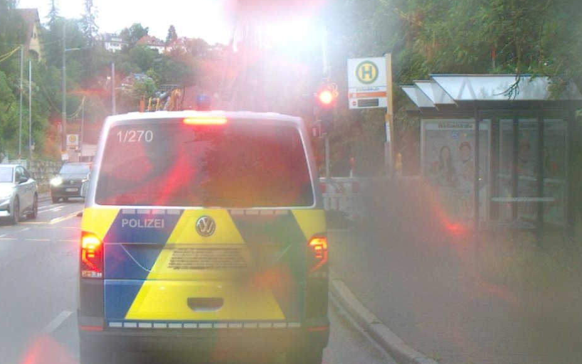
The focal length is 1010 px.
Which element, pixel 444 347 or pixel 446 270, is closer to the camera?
pixel 444 347

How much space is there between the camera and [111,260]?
6.85 m

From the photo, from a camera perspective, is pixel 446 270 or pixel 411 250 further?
pixel 411 250

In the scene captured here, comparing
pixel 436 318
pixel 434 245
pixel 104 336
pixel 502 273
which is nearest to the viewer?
pixel 104 336

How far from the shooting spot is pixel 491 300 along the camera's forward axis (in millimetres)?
11470

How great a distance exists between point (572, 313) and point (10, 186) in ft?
59.3

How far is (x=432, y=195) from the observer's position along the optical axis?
19500 mm

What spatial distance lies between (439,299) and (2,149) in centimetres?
3545

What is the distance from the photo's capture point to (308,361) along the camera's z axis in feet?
24.3

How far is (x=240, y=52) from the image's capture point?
58017mm

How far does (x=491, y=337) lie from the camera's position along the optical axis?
9.07 meters

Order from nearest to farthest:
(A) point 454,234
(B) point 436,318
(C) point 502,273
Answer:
(B) point 436,318, (C) point 502,273, (A) point 454,234

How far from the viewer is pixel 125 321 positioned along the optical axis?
692cm

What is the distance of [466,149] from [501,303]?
8528 mm

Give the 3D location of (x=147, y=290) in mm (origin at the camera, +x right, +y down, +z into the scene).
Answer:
(-985, 712, 6911)

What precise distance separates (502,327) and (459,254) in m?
7.09

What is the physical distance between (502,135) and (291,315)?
43.1 feet

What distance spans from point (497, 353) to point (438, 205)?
11.3 meters

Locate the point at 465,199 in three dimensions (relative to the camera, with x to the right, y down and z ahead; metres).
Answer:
(3.26, 0.31, 19.55)

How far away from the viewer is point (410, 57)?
27920mm

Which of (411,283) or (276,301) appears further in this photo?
(411,283)

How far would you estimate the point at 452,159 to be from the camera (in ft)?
63.9

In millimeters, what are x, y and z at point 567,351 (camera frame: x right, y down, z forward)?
(2168, 1276, 8299)
